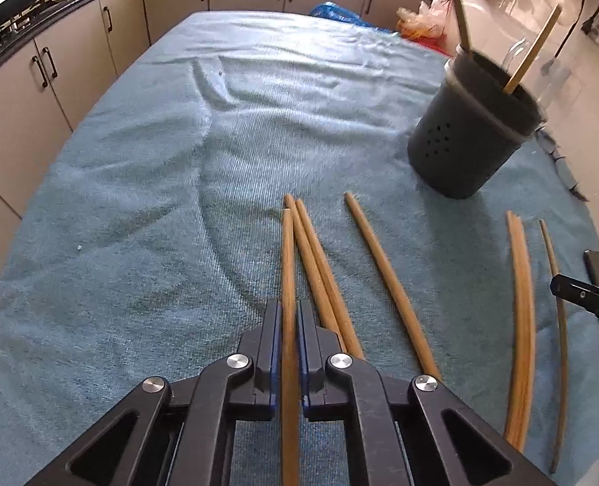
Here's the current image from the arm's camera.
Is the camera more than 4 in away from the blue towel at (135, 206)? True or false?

true

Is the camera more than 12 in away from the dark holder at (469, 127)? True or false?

false

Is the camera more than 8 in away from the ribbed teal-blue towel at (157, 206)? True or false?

false

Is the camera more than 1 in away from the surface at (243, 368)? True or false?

true

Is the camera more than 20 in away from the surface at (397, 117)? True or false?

false

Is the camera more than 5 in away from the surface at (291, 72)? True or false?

true

